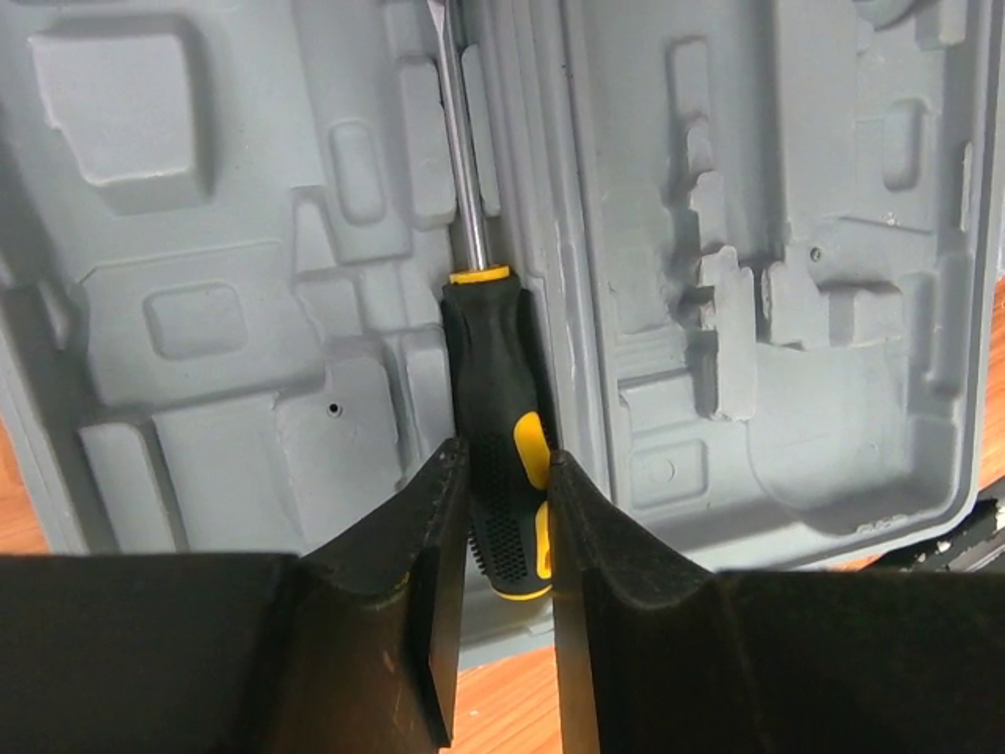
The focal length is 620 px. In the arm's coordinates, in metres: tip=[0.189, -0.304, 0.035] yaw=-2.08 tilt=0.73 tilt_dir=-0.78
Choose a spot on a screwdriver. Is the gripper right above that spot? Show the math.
Screwdriver: at (497, 415)
Going straight down, the gripper lands at: (509, 458)
Gap right in the picture ≈ -0.005 m
Gap up in the picture ≈ 0.012 m
Picture right, in the arm's axes = (cos(yaw), sin(yaw)) = (cos(-2.08), sin(-2.08)) = (-0.487, -0.873)
Picture up, in the arm's axes = (-sin(yaw), cos(yaw)) = (0.873, -0.487)
Move = gap right × picture right + gap up × picture up = -0.005 × (-0.487, -0.873) + 0.012 × (0.873, -0.487) = (0.013, -0.001) m
New position = tip + move = (0.189, -0.304) + (0.013, -0.001) = (0.202, -0.305) m
Distance to move = √(0.013² + (-0.001)²) = 0.013 m
Lined up (within 0.02 m)? 0.013 < 0.02, so yes
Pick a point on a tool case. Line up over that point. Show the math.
Tool case: at (741, 195)
Going straight down, the gripper lands at: (509, 458)
Gap right in the picture ≈ 0.067 m
Gap up in the picture ≈ 0.067 m
Picture right, in the arm's axes = (cos(yaw), sin(yaw)) = (cos(-2.08), sin(-2.08)) = (-0.487, -0.873)
Picture up, in the arm's axes = (-sin(yaw), cos(yaw)) = (0.873, -0.487)
Move = gap right × picture right + gap up × picture up = 0.067 × (-0.487, -0.873) + 0.067 × (0.873, -0.487) = (0.026, -0.091) m
New position = tip + move = (0.189, -0.304) + (0.026, -0.091) = (0.215, -0.395) m
Distance to move = √(0.026² + (-0.091)²) = 0.095 m
Lined up already (within 0.02 m)? 0.095 ≥ 0.02, so no
